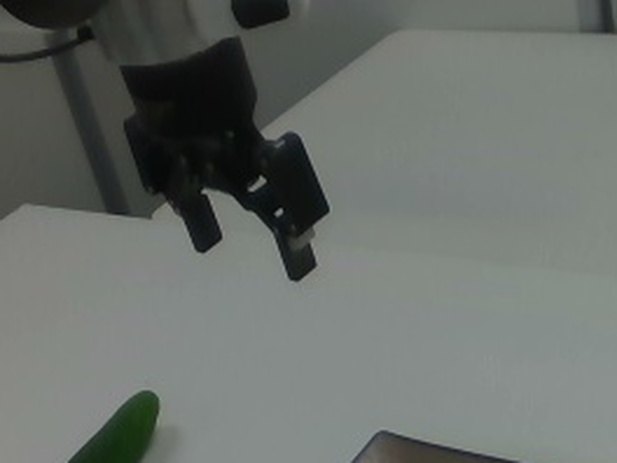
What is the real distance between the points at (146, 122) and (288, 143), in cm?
8.9
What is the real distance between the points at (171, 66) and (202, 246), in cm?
16.0
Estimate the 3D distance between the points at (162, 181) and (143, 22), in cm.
17.1
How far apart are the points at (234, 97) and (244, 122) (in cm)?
1.8
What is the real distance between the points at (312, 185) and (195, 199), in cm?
12.0
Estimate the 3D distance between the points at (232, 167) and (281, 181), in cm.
4.3
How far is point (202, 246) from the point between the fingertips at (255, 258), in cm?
4.5
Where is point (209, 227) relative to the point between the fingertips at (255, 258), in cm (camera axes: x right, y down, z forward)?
-3.5, -2.2, 1.9
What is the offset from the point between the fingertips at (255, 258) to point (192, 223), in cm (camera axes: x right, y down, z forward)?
-4.4, -2.4, 0.6
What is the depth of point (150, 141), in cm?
93.7
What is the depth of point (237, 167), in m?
0.888
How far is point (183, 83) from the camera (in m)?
0.843
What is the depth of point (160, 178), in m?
0.960
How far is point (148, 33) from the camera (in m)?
0.816
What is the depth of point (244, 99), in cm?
87.2
